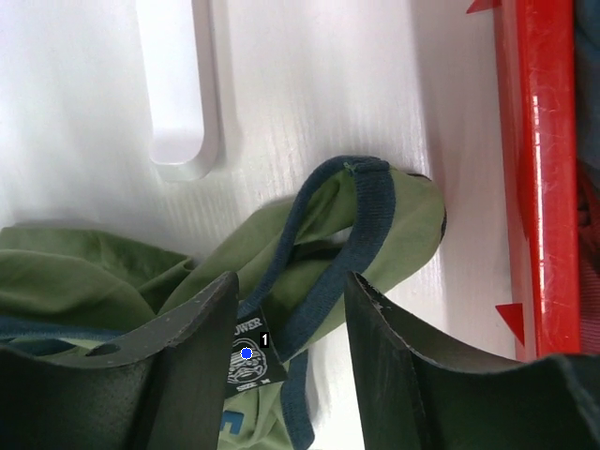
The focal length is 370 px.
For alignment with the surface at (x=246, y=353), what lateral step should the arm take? 0.022 meters to the left.
